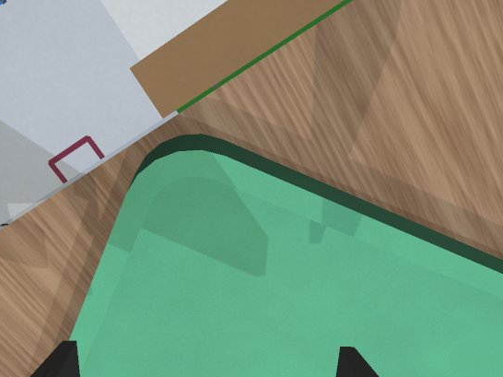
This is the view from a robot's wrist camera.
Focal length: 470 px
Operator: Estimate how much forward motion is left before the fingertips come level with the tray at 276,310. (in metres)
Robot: 0.040
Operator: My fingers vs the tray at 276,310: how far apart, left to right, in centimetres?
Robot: right by 2.3
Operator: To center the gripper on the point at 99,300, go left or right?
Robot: left
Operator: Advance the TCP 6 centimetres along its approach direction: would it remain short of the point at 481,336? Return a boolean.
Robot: False
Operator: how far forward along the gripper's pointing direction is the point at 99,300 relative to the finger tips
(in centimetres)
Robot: 2.2
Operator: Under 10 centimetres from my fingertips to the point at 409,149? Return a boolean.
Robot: True
